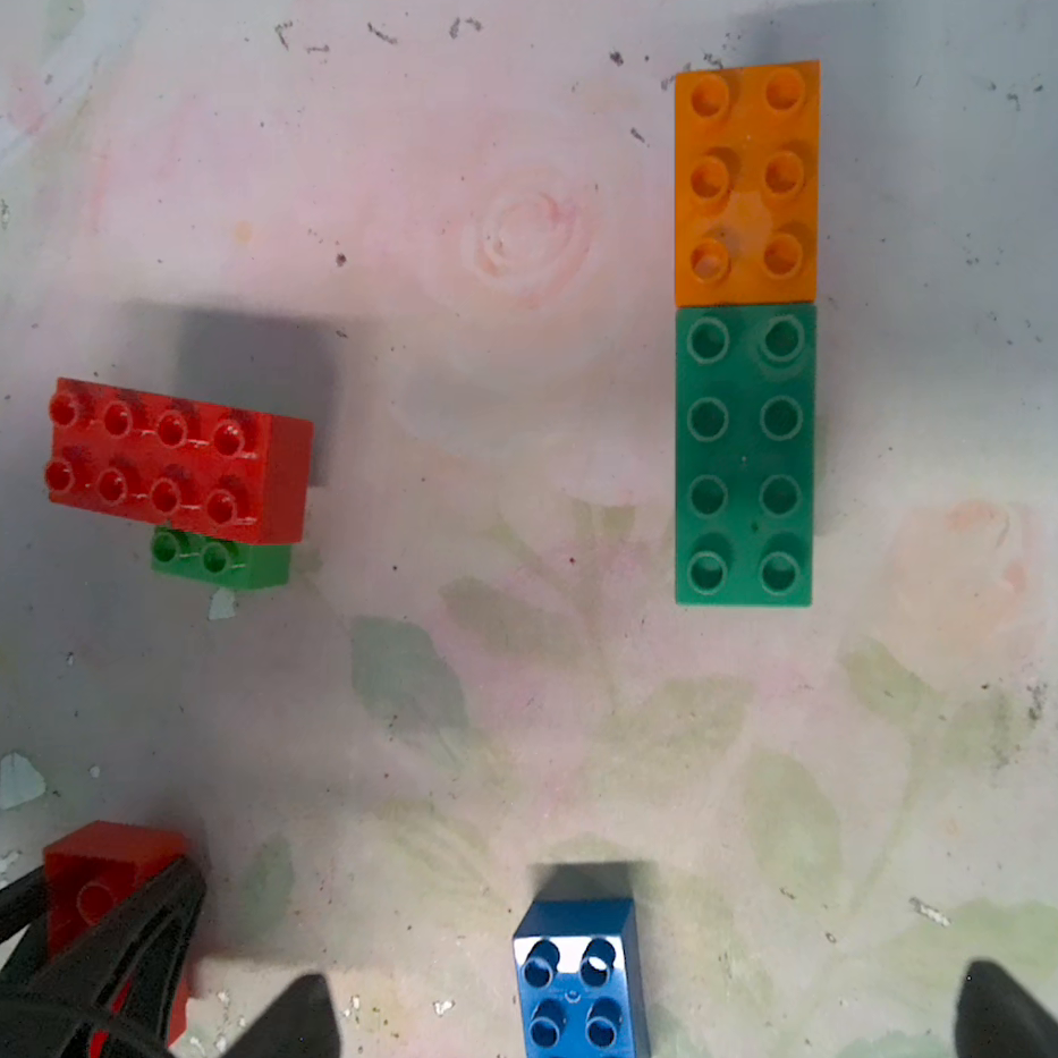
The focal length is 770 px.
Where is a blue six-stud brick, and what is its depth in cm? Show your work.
Pixel: (580, 1021)
Edges: (519, 1010), (640, 999)
Apparent span = √((640 - 519)² + (1010 - 999)²) = 121 px
Physical span ≈ 3.5 cm
Distance from the camera = focal length · physical span / apparent span = 770 · 3.5 / 121 = 22.3 cm
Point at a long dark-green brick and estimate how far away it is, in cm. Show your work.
Pixel: (743, 451)
Edges: (676, 454), (813, 455)
Apparent span = √((813 - 676)² + (455 - 454)²) = 137 px
Physical span ≈ 3.1 cm
Distance from the camera = focal length · physical span / apparent span = 770 · 3.1 / 137 = 17.4 cm
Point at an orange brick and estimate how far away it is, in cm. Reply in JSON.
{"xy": [748, 183], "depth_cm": 17.1}
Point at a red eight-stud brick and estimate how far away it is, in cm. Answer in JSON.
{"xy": [179, 462], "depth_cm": 20.0}
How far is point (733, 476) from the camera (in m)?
0.175
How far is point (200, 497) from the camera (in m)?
0.200
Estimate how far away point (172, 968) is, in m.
0.230
